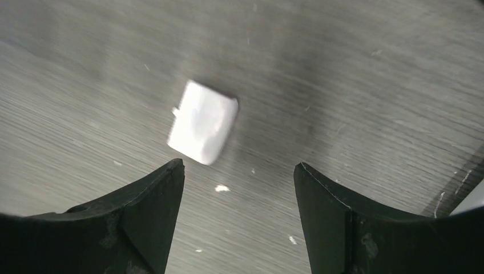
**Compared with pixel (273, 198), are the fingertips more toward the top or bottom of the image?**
top

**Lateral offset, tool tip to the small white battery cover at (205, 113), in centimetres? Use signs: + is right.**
-2.2

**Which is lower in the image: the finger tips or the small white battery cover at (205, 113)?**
the finger tips

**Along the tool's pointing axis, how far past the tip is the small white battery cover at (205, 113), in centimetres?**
3.3

